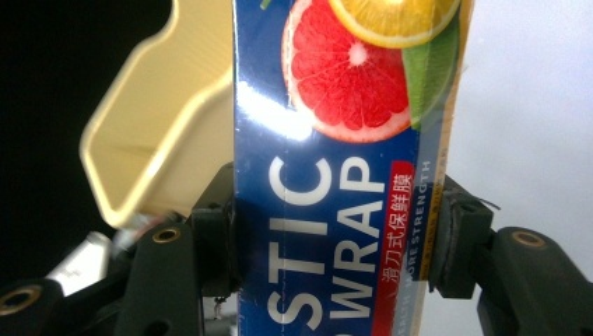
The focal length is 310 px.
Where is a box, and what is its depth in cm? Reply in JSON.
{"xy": [347, 80], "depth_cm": 6.8}
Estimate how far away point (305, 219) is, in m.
0.077
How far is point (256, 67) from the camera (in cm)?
7.0
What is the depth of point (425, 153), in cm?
7.0
